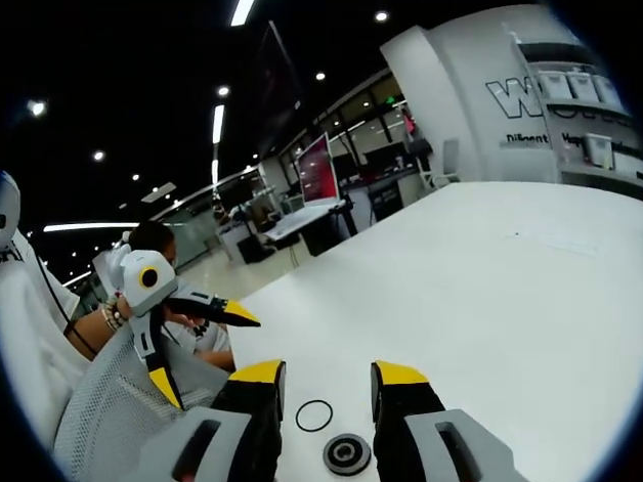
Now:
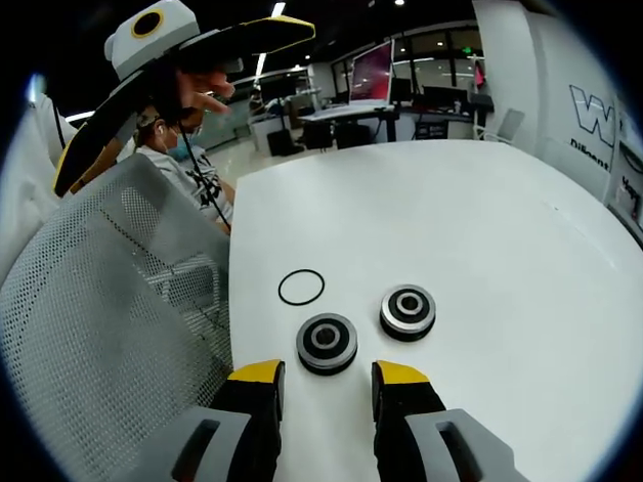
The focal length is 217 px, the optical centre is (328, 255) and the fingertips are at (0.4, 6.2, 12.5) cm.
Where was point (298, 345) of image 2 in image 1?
[325, 460]
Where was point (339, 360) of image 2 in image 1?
[357, 465]
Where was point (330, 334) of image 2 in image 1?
[347, 449]
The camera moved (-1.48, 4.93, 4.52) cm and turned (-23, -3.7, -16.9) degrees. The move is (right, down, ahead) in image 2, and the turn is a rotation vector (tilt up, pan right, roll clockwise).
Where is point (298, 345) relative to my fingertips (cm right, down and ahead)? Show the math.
Match in image 1: (325, 460)
Lens distortion: too large to triangulate
Depth by eye ≈ 13.7 cm
Right of the camera ≈ -2.0 cm
Down from the camera ≈ 6.1 cm
From the fingertips = (right, down, depth) − fingertips = (-2.0, 6.1, 13.7) − (0.4, 6.2, 12.5) = (-2.4, -0.1, 1.2) cm
Between the fingers? maybe
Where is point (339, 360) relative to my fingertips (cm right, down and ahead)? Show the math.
Match in image 1: (357, 465)
Lens distortion: too large to triangulate
Depth by eye ≈ 12.6 cm
Right of the camera ≈ 0.7 cm
Down from the camera ≈ 6.6 cm
From the fingertips = (right, down, depth) − fingertips = (0.7, 6.6, 12.6) − (0.4, 6.2, 12.5) = (0.3, 0.4, 0.1) cm
Between the fingers? yes
